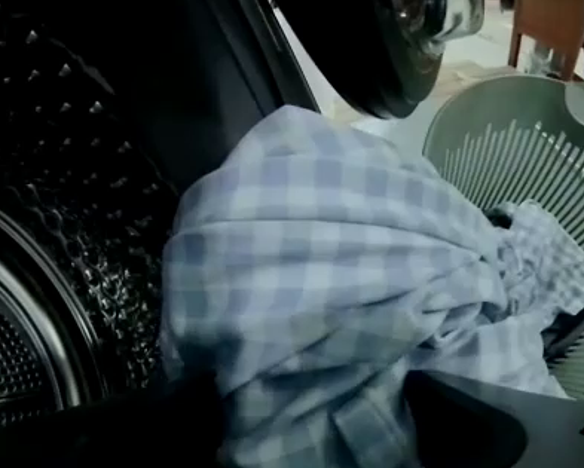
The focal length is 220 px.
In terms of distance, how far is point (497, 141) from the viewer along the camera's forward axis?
224mm

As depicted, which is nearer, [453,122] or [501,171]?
[453,122]

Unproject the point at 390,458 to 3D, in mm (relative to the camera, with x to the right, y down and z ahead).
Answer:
(41, 95, 62)

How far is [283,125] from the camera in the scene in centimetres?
10.3

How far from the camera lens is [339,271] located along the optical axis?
8.9 centimetres

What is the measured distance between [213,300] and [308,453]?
3.04 inches

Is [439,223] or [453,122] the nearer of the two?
[439,223]

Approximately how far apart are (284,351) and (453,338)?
8.7 cm

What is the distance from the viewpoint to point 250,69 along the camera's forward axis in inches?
3.65

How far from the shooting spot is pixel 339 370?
0.264ft

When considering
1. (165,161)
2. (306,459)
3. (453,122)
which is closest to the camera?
(306,459)

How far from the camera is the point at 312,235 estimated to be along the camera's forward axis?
90mm

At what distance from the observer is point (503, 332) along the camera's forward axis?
8.7cm

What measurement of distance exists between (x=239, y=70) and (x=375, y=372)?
0.478ft

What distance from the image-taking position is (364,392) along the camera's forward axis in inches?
3.10

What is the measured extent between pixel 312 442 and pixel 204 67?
16.6cm

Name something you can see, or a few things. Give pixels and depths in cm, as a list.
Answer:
- shirt [320, 318]: 8.1 cm

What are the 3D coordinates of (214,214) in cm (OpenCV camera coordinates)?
(-3.3, -0.9, 9.6)
